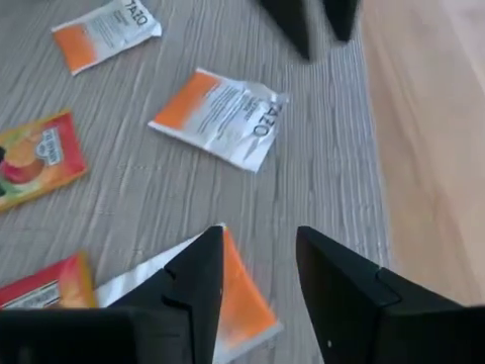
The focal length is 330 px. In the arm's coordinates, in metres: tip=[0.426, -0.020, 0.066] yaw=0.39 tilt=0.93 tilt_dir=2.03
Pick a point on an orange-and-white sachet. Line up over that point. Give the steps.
Orange-and-white sachet: at (233, 294)
Spot straight below the gripper: (266, 294)
Offset right in the picture ≈ -0.017 m
Offset up in the picture ≈ 0.000 m
Picture right, in the arm's axes = (cos(yaw), sin(yaw)) = (cos(0.39), sin(0.39)) = (0.925, 0.380)
Picture up, in the arm's axes = (-sin(yaw), cos(yaw)) = (-0.380, 0.925)
Move = offset right * picture right + offset up * picture up = -0.017 * (0.925, 0.380) + 0.000 * (-0.380, 0.925) = (-0.016, -0.006) m
Target = tip + move = (0.426, -0.020) + (-0.016, -0.006) = (0.410, -0.026) m
Distance to move = sqrt((-0.016)^2 + (-0.006)^2) = 0.017 m
Lined up before the move (within 0.02 m)? 0.017 < 0.02, so yes
